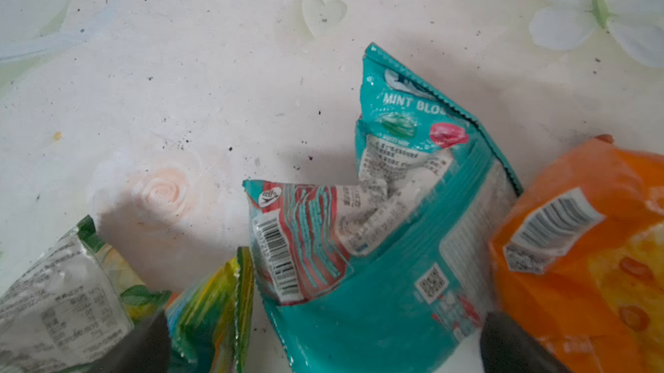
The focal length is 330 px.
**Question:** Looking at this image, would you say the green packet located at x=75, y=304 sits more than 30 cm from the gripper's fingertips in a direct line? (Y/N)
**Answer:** N.

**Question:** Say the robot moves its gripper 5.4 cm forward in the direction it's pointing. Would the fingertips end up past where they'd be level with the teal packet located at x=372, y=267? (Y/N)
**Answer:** Y.

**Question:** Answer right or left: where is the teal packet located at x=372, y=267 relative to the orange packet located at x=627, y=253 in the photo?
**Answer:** Left.

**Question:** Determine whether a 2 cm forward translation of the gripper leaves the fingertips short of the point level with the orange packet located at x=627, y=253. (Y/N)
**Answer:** Y.

